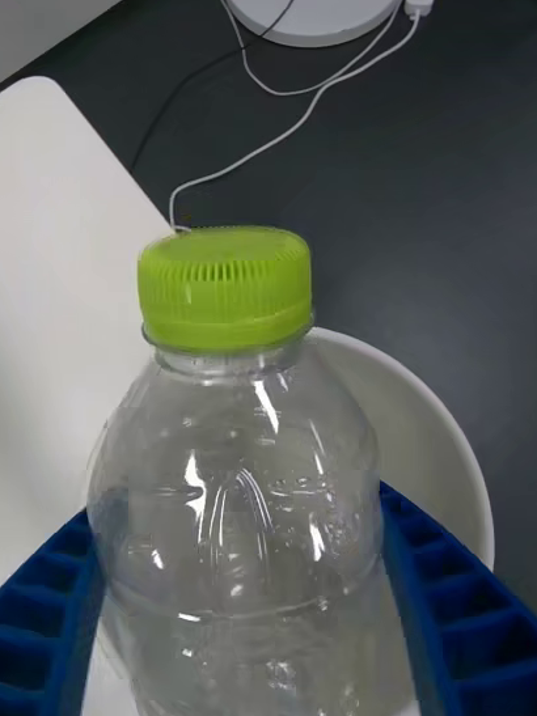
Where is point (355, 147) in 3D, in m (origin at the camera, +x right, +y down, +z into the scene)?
(0.242, -0.587, 1.428)

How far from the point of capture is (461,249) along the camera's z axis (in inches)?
52.33

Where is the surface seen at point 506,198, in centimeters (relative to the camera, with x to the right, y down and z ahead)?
(62.2, -41.9, 135.6)

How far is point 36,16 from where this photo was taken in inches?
58.93

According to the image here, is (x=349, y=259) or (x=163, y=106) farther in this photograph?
(x=163, y=106)

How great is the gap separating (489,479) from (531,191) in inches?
29.79

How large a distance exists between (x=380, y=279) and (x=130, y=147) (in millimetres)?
820

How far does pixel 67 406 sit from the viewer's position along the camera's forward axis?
20.61 inches

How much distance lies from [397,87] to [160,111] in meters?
0.69

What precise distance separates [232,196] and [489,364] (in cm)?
79.3

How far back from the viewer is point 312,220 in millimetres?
1375

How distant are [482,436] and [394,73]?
1.05m

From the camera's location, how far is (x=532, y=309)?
1.27 m

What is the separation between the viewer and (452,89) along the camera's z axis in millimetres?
1457

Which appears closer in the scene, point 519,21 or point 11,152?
point 11,152

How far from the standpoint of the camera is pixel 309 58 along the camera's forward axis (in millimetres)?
1522

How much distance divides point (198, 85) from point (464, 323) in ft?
3.41

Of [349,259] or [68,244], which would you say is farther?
[349,259]

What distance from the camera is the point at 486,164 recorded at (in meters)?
1.39

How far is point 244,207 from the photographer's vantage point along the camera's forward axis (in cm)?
139.8

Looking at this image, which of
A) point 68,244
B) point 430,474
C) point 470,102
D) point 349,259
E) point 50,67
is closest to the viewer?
point 430,474

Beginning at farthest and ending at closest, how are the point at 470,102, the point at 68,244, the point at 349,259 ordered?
the point at 470,102 > the point at 349,259 > the point at 68,244

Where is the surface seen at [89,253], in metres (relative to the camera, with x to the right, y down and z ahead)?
(-0.200, -0.117, 0.566)
